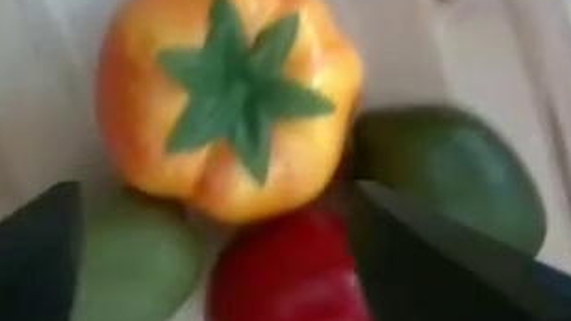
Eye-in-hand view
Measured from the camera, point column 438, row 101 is 0.248 m away.
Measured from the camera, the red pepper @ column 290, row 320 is 0.182 m away.
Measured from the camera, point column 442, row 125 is 0.213 m away.
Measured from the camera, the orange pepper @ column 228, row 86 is 0.161 m away.
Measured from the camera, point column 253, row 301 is 0.186 m away.
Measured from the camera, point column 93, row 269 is 0.176 m away.
